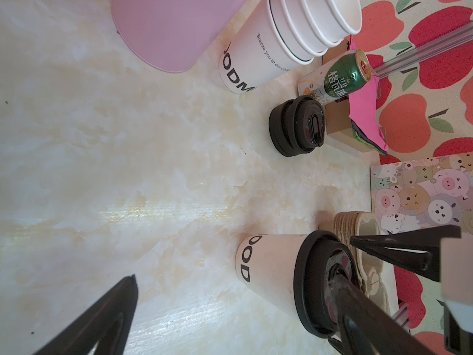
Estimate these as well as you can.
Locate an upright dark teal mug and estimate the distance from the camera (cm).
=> I can't see the upright dark teal mug here.
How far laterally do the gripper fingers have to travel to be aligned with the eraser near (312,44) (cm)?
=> This photo doesn't show any eraser.
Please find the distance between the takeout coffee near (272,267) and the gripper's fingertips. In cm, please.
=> The straight-line distance between the gripper tips and the takeout coffee near (272,267) is 13.3 centimeters.
